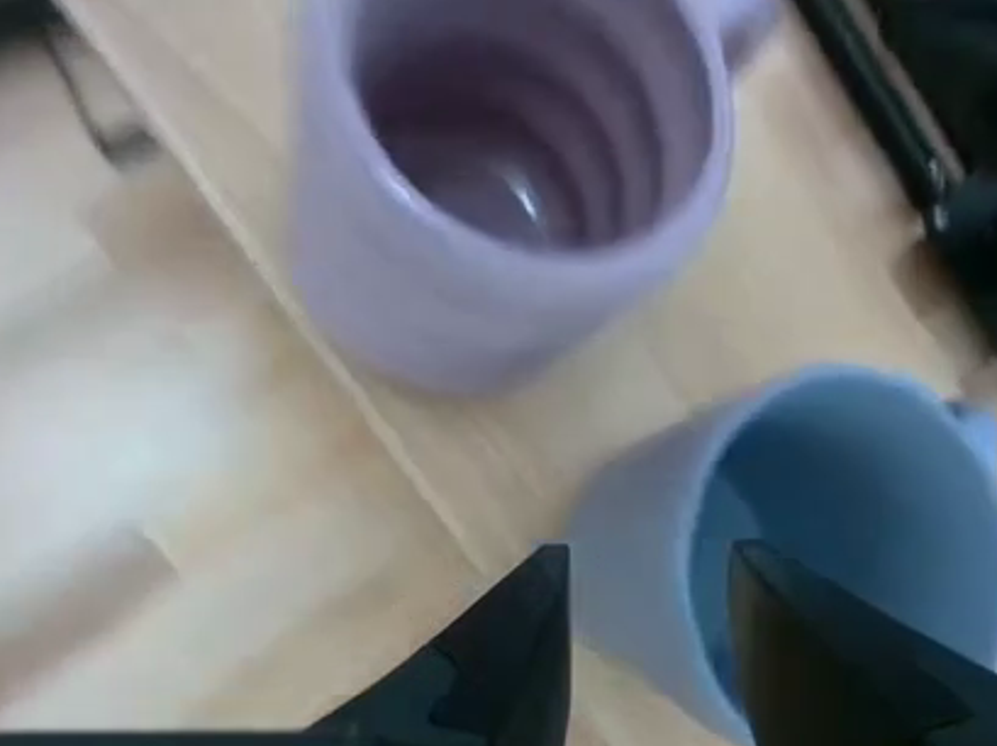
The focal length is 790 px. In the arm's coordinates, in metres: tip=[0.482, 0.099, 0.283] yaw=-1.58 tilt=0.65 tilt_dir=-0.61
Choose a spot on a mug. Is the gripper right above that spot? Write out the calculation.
Mug: pixel (513, 154)
Spot straight below the gripper: (360, 577)
Error right in the picture ≈ 0.009 m
Error up in the picture ≈ 0.112 m
Picture right, in the arm's axes = (cos(yaw), sin(yaw)) = (cos(-1.58), sin(-1.58)) = (-0.009, -1.000)
Picture up, in the arm's axes = (-sin(yaw), cos(yaw)) = (1.000, -0.009)
Move = error right × picture right + error up × picture up = 0.009 × (-0.009, -1.000) + 0.112 × (1.000, -0.009) = (0.112, -0.010) m
Target = tip + move = (0.482, 0.099) + (0.112, -0.010) = (0.594, 0.089) m
Distance to move = √(0.112² + (-0.010)²) = 0.112 m
Lined up (within 0.02 m)? 0.112 ≥ 0.02, so no
